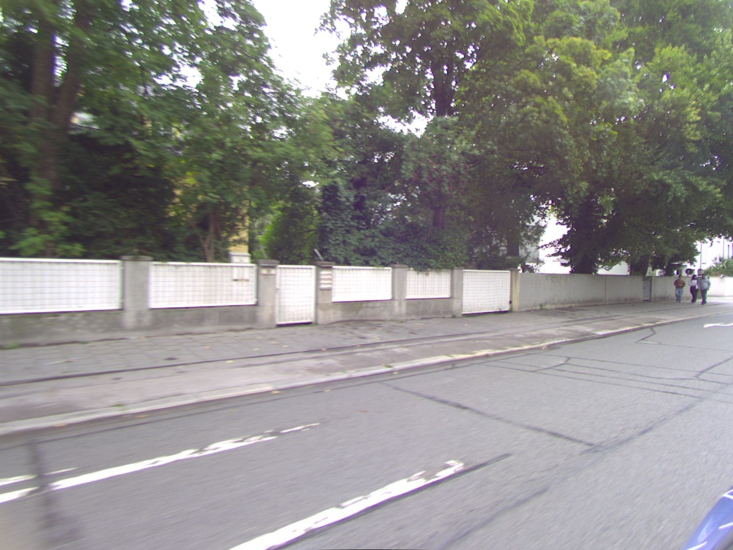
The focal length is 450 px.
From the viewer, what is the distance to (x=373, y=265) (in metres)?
12.9

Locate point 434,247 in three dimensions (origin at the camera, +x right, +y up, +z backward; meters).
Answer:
(2.14, 0.84, -14.32)

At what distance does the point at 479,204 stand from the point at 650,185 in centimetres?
630

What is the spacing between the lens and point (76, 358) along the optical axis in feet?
22.7

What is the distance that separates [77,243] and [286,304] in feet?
14.7

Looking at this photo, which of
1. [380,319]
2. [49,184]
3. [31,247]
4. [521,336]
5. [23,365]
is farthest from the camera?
[380,319]

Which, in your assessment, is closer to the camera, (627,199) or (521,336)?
(521,336)

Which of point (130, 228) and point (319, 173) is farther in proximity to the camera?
point (319, 173)

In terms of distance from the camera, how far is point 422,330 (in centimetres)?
1129

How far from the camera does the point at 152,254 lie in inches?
361

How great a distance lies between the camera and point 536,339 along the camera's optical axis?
11230 mm

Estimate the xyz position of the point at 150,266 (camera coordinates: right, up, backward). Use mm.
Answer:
(-4238, 161, -8996)

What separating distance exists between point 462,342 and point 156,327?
21.2 ft

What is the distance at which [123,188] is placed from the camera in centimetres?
922

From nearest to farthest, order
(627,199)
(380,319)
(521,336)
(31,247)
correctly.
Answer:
(31,247) → (521,336) → (380,319) → (627,199)

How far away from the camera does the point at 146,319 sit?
896cm

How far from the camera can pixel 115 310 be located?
8619mm

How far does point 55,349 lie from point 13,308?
45.6 inches

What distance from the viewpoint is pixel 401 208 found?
1341 cm

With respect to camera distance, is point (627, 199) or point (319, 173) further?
point (627, 199)

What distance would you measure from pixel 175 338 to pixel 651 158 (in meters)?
18.9

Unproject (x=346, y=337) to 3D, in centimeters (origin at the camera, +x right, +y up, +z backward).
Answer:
(-43, -129, -981)

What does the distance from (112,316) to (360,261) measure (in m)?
6.26
